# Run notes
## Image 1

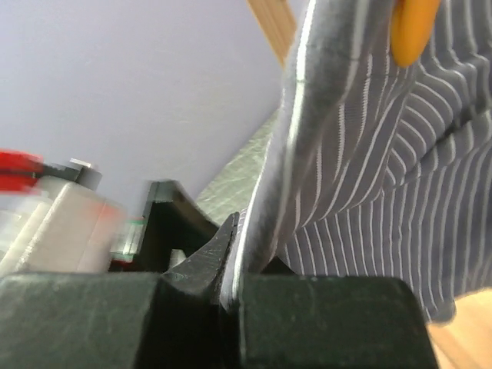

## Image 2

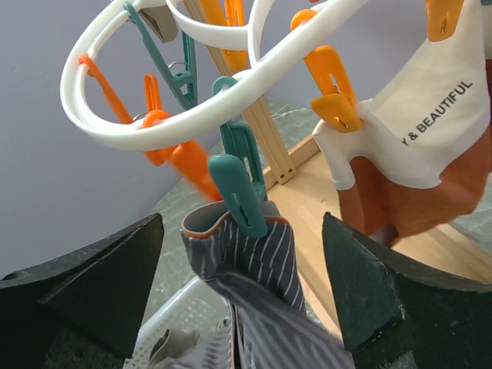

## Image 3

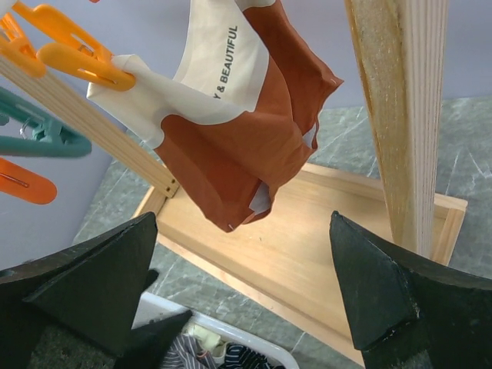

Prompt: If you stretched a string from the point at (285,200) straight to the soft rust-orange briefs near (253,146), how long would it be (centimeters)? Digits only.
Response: 31

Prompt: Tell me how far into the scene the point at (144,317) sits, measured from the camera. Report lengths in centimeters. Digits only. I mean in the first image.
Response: 3

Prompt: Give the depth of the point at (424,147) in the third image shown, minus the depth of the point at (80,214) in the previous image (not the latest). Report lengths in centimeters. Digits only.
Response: -64

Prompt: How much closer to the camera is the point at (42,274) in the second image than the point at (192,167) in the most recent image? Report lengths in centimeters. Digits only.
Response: 17

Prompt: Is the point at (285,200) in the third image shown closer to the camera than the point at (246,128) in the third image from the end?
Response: yes

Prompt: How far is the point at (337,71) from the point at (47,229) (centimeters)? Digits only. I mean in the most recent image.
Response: 79

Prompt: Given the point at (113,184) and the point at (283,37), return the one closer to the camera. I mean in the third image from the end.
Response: point at (283,37)

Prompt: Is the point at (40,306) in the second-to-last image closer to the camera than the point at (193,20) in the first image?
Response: yes

